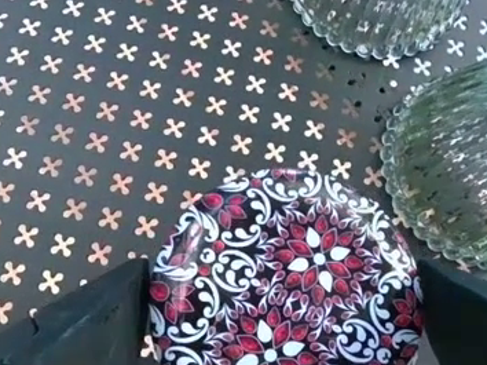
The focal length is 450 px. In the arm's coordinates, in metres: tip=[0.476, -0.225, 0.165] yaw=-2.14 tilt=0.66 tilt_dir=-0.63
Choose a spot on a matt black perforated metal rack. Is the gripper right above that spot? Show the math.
Matt black perforated metal rack: at (7, 115)
Where the gripper would land: (292, 277)
Gap right in the picture: about -0.084 m
Gap up in the picture: about 0.051 m
Picture right, in the arm's axes = (cos(yaw), sin(yaw)) = (cos(-2.14), sin(-2.14)) = (-0.539, -0.842)
Picture up, in the arm's axes = (-sin(yaw), cos(yaw)) = (0.842, -0.539)
Move = gap right * picture right + gap up * picture up = -0.084 * (-0.539, -0.842) + 0.051 * (0.842, -0.539) = (0.088, 0.043) m
Target = tip + move = (0.476, -0.225) + (0.088, 0.043) = (0.564, -0.182) m
Distance to move = sqrt(0.088^2 + 0.043^2) = 0.098 m
Lined up (within 0.02 m)? 0.098 >= 0.02, so no
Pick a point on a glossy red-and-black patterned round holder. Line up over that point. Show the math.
Glossy red-and-black patterned round holder: at (281, 294)
Where the gripper would land: (292, 277)
Gap right in the picture: about -0.005 m
Gap up in the picture: about -0.005 m
Picture right, in the arm's axes = (cos(yaw), sin(yaw)) = (cos(-2.14), sin(-2.14)) = (-0.539, -0.842)
Picture up, in the arm's axes = (-sin(yaw), cos(yaw)) = (0.842, -0.539)
Move = gap right * picture right + gap up * picture up = -0.005 * (-0.539, -0.842) + (-0.005) * (0.842, -0.539) = (-0.002, 0.007) m
Target = tip + move = (0.476, -0.225) + (-0.002, 0.007) = (0.474, -0.218) m
Distance to move = sqrt((-0.002)^2 + 0.007^2) = 0.007 m
Already lined up (within 0.02 m)? 0.007 < 0.02, so yes
